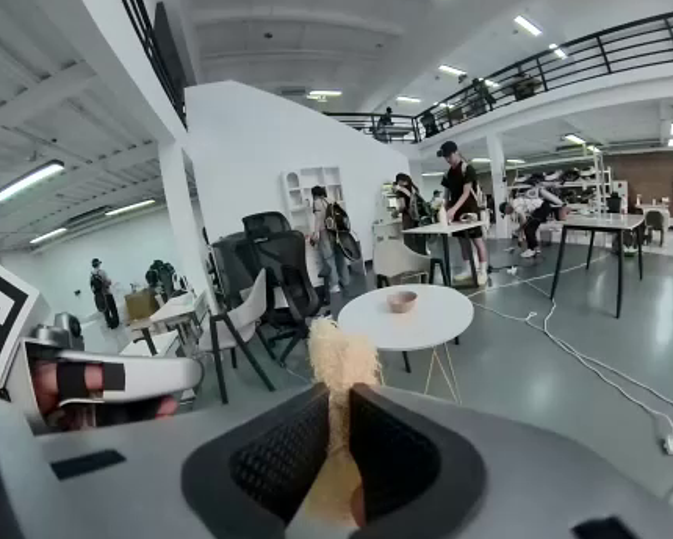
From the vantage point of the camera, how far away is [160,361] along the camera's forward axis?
0.457 ft

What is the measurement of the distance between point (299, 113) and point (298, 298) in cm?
337.1

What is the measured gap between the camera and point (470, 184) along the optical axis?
2.187 metres

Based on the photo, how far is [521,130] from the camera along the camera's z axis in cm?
346.4

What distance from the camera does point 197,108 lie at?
3.041m

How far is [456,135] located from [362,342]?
6.281 metres

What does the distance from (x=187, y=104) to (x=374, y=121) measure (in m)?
4.457

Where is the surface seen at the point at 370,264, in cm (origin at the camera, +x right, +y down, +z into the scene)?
(61.9, -10.2, 431.3)

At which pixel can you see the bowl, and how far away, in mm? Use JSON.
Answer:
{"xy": [401, 301], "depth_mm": 860}

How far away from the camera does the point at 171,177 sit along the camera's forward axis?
2.404 meters

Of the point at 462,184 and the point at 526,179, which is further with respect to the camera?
the point at 526,179

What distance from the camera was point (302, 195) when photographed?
366.2 centimetres

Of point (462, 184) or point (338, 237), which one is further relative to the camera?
point (338, 237)

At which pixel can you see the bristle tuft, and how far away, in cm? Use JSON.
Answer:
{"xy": [340, 354], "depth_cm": 10.9}

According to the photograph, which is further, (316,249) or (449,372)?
(316,249)

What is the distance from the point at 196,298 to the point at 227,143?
8.057ft

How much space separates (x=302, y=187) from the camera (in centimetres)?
366.1

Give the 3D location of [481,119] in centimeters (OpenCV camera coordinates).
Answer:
(300.9, -314.8, 398.5)

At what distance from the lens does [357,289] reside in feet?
10.638
